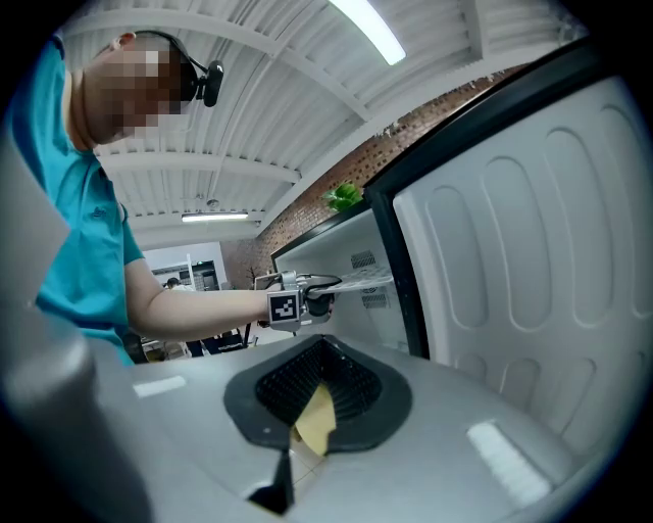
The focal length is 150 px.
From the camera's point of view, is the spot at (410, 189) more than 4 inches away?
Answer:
yes
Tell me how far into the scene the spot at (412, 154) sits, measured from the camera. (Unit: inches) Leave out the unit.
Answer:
4.8
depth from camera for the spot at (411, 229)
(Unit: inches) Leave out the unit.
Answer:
6.0
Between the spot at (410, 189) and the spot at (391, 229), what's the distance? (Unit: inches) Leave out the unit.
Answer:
2.0
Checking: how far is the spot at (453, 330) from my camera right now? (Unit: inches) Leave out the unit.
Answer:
5.2
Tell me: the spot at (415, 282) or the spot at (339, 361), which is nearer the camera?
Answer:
spot at (339, 361)
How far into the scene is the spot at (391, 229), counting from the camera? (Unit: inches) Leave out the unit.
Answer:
6.7
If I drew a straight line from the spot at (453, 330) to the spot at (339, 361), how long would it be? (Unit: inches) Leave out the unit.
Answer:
5.8
